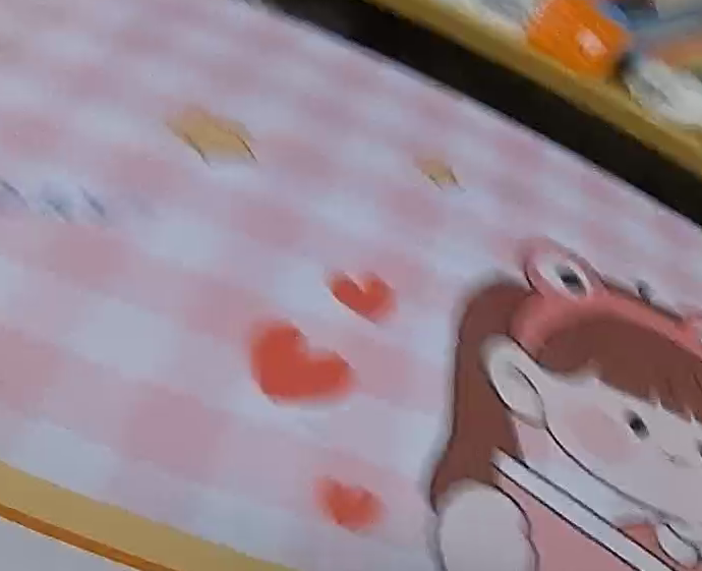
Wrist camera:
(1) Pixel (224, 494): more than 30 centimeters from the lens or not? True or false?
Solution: false
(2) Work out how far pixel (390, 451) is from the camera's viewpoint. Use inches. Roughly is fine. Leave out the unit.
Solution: 9
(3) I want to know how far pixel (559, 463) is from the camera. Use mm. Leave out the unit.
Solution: 243
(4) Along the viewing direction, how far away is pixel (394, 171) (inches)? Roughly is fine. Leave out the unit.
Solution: 14
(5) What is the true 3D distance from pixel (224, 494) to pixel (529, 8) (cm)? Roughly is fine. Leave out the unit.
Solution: 36
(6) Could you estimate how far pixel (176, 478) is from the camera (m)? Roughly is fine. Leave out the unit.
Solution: 0.19
